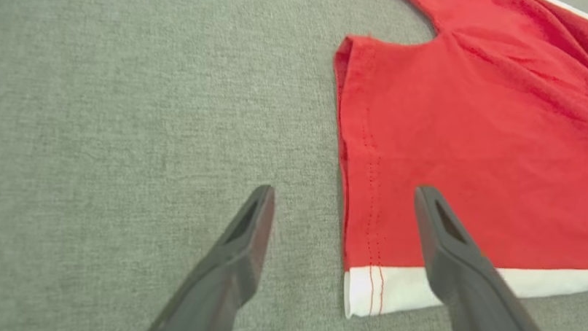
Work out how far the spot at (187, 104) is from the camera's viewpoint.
173mm, roughly.

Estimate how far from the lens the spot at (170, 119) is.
Approximately 167mm.

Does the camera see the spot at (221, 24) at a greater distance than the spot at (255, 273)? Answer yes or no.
Yes.

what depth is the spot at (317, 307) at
Roughly 152mm.

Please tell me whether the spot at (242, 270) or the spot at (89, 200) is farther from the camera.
I think the spot at (89, 200).

